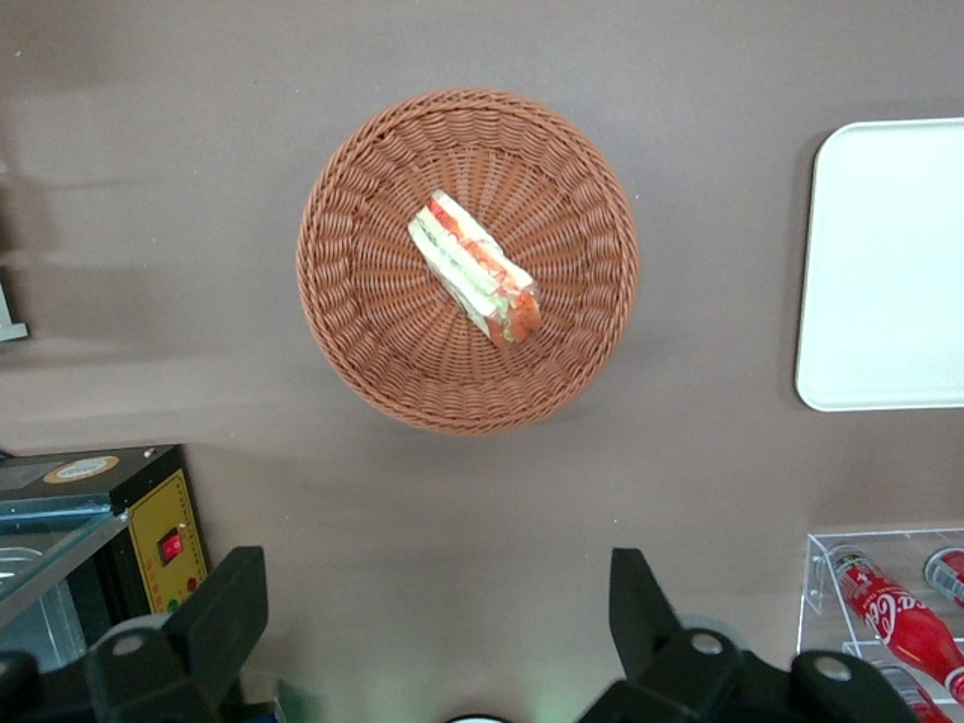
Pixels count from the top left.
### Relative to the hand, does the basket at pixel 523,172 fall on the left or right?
Looks like right.

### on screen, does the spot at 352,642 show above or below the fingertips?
The spot at 352,642 appears below the fingertips in the picture.

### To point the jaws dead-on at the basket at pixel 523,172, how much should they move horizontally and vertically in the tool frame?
You'd move 4.8cm to the right and 16.6cm up.

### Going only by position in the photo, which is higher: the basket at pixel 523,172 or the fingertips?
In the photo, the basket at pixel 523,172 appears higher than the fingertips.

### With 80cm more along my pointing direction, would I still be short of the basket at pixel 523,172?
No.

